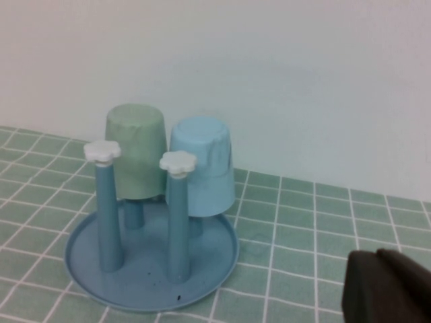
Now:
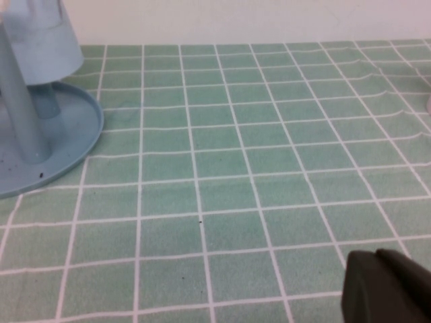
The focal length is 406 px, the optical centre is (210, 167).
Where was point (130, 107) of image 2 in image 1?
[262, 241]
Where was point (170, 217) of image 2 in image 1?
out of view
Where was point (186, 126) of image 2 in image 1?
[313, 277]
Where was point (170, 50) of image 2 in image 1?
[305, 187]
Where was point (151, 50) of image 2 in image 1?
[288, 183]
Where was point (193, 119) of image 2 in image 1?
[320, 270]
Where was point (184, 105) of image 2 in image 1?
[312, 252]
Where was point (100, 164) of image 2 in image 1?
[229, 299]
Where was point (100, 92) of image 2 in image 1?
[238, 219]
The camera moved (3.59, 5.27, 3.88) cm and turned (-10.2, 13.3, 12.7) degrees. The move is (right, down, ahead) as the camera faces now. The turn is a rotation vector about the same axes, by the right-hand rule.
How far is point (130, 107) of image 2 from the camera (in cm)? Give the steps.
In image 1: (262, 241)
Lens distortion: small
Without the rotation = (262, 241) rotated by (10.2, -13.3, -12.7) degrees = (175, 165)
Parallax in y = 165 - 107 = 58 px
Pixels from centre = 165 - 167 = -2 px
Depth = (focal length × move down - pixels from centre × move ahead) / parallax = (406 × 5.27 - (-2) × 3.88) / 58 = (2139.62 - (-7.76)) / 58 = 2147.38 / 58 = 37.0 cm
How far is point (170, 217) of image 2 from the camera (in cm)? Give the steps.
In image 1: out of view, so can't triangulate
Depth by eye ≈ 27.1 cm
